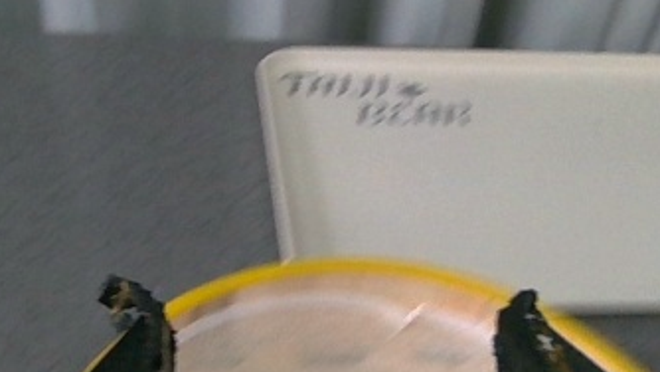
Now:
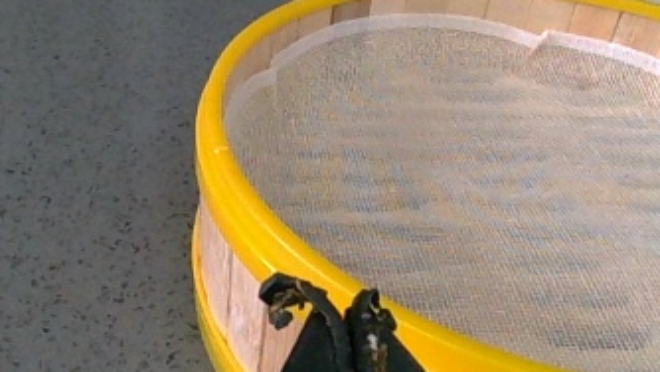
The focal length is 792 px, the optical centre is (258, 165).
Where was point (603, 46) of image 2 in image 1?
[471, 328]
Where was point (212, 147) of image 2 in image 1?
out of view
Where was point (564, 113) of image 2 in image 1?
out of view
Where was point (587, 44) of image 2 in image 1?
[456, 324]
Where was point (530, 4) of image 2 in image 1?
[398, 286]
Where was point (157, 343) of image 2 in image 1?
out of view
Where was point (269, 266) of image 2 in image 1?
out of view
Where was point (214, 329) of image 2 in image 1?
out of view
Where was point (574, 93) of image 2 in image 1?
out of view
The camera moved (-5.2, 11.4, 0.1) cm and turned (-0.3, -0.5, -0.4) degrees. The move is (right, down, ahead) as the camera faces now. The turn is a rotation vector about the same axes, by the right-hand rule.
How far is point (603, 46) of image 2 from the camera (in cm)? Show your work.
Same point in image 1: (471, 328)
Lens distortion: small
With the camera's turn undone = (471, 328) rotated by (0.3, 0.5, 0.4) degrees = (477, 326)
Shift in y = 326 - 46 = 280 px
Pixels from centre = 326 - 165 = 161 px
Depth = (focal length * move down - pixels from centre * move ahead) / shift = (792 * 11.4 - 161 * 0.1) / 280 = (9028.8 - 16.1) / 280 = 9012.7 / 280 = 32.2 cm
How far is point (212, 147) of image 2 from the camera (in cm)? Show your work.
Same point in image 1: out of view, so can't triangulate
Depth by eye: about 21.2 cm
